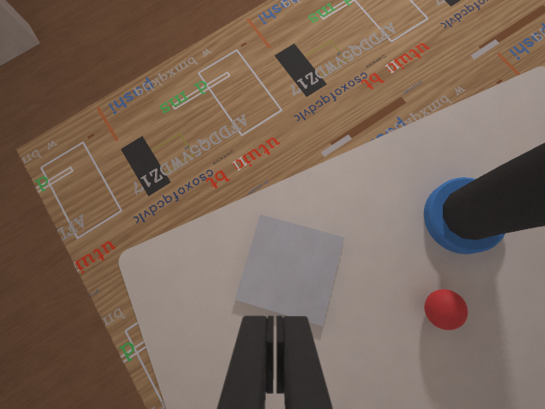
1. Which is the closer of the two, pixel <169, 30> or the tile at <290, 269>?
the tile at <290, 269>
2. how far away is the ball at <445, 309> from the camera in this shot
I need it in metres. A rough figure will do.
0.37 m
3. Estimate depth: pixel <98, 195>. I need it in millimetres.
462 mm
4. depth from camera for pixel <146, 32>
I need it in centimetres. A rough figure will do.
135 cm
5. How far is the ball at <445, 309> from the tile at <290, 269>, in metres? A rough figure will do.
0.17 m
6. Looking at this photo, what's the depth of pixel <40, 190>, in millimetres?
468 mm
